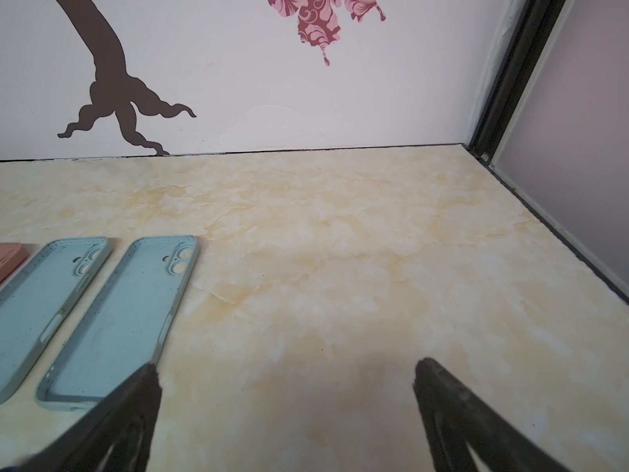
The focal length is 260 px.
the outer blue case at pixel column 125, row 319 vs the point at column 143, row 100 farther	the point at column 143, row 100
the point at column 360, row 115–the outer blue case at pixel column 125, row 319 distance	42.2 cm
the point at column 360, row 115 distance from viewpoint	44.9 cm
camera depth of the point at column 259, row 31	37.0 cm
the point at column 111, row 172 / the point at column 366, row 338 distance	42.9 cm
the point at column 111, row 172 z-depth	37.9 cm
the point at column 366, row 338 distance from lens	20.8 cm
